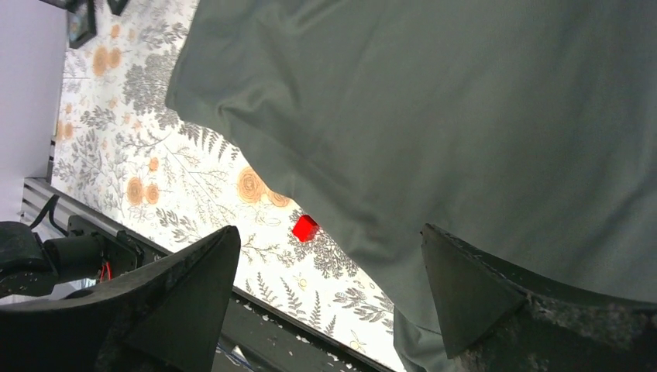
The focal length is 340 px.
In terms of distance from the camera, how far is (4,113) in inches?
23.53

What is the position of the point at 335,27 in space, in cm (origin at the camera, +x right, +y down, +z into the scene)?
(0.3, -14.7, 30.2)

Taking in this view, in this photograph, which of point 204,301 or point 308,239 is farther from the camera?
point 308,239

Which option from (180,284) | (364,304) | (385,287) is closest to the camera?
(180,284)

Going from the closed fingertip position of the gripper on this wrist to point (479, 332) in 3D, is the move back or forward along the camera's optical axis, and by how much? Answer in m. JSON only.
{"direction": "back", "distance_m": 0.058}

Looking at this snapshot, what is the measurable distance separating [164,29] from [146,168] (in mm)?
184

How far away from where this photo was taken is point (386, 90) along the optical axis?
27.8cm

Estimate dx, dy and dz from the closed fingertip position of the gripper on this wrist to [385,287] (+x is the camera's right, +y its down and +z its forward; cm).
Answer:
(4.4, 6.0, 11.7)

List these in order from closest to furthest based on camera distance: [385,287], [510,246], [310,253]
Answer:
[510,246] < [385,287] < [310,253]

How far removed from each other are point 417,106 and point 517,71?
72 millimetres

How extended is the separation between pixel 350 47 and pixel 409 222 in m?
0.161

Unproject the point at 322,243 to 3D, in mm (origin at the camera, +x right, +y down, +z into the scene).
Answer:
(-8, 50, 313)

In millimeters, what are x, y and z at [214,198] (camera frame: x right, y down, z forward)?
(-135, 9, 385)

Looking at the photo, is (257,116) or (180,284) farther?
(257,116)

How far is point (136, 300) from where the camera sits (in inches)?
2.85

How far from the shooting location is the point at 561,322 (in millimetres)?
58

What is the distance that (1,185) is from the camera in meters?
0.621

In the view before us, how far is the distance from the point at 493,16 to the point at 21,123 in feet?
2.609

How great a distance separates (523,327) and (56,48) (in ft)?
2.800

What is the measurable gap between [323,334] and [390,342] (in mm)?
66

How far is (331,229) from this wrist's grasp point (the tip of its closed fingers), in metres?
0.145

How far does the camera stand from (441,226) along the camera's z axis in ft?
0.828

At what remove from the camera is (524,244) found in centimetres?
22.4

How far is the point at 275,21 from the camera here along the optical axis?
1.065 feet

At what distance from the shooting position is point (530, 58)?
0.747 feet

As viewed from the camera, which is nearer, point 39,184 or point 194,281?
point 194,281

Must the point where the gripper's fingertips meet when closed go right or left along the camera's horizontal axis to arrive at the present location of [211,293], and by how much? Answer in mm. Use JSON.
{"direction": "left", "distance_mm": 41}
